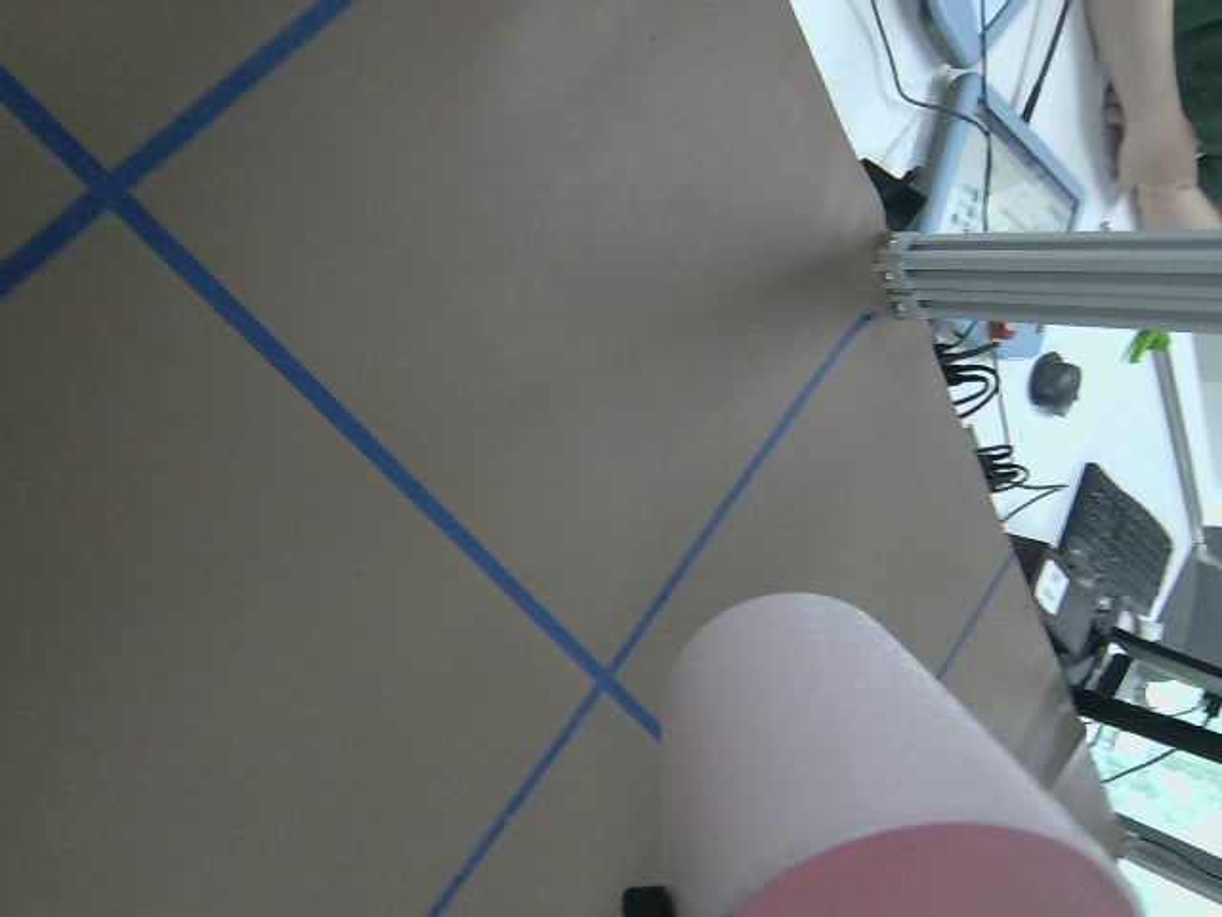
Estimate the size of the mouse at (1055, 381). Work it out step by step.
Physical span ≈ 6.0 cm
Edges: (1042, 405), (1067, 362)
Span in pixels = √((1067 - 1042)² + (405 - 362)²) = 50 px
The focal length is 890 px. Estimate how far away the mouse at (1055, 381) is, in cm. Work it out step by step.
Distance from the camera = focal length × physical span / span in pixels = 890 × 6.0 / 50 = 106.8 cm
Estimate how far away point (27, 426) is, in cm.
35.2
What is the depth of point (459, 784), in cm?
52.2
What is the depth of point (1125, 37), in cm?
104.0
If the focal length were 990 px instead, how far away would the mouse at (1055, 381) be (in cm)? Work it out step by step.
Distance from the camera = focal length × physical span / span in pixels = 990 × 6.0 / 50 = 118.8 cm
